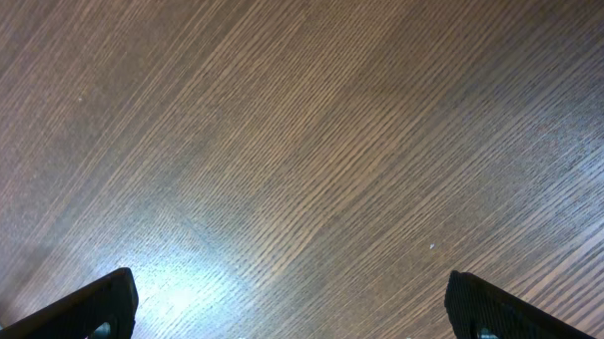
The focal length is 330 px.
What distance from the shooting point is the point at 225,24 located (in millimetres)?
230

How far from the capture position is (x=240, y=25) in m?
0.229

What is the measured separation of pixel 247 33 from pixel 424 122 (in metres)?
0.137

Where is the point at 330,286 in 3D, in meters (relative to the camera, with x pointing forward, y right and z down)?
(0.231, 0.021, 0.083)

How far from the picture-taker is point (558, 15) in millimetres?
196

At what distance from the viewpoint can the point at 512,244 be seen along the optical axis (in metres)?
0.209

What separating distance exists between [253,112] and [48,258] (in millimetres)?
218

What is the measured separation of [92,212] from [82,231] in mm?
19

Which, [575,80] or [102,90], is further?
[102,90]

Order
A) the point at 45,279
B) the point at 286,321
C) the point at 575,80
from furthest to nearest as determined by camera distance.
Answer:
1. the point at 45,279
2. the point at 286,321
3. the point at 575,80

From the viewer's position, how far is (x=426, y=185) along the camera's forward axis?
21.5cm

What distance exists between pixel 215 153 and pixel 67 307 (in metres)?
0.177

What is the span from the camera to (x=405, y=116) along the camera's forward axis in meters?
0.214

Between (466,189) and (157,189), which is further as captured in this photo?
(157,189)

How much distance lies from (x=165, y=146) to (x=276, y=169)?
0.088 meters

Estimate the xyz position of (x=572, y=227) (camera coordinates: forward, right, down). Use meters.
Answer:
(0.203, 0.170, 0.037)

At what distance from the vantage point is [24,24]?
25.9 cm

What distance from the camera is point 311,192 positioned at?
0.229 m

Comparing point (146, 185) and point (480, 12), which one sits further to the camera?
point (146, 185)

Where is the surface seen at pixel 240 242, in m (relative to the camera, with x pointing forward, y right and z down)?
(0.240, -0.046, 0.054)

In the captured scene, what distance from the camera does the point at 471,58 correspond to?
20.5cm

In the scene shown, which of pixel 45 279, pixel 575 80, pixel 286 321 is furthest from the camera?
pixel 45 279

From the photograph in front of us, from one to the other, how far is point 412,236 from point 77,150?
267 mm
